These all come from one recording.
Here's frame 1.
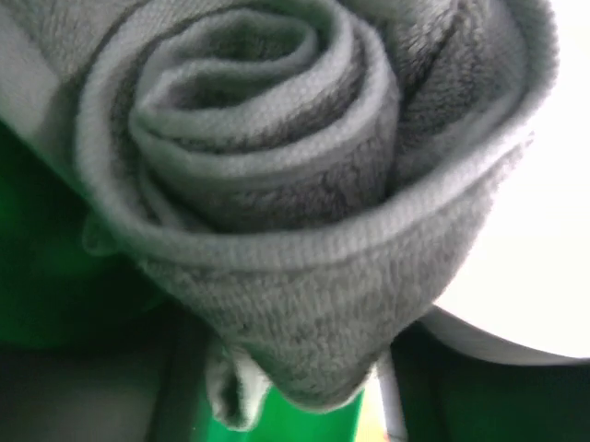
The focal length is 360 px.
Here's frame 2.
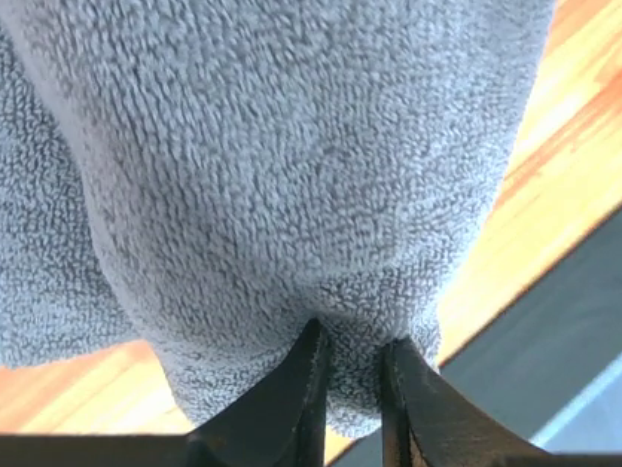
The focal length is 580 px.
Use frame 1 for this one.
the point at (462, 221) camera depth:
5.9 cm
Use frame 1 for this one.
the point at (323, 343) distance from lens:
7.1 cm
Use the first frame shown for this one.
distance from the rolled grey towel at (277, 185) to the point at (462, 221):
3.1 cm
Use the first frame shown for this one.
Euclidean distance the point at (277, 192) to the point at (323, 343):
3.1 cm
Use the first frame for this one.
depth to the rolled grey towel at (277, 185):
6.2 cm
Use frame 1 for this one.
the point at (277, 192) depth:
6.3 cm
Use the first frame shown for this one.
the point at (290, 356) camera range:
7.4 cm
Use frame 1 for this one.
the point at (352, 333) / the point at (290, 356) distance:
1.4 cm
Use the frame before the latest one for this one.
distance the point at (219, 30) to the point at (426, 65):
4.2 cm
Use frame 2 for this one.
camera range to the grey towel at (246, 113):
10.4 cm
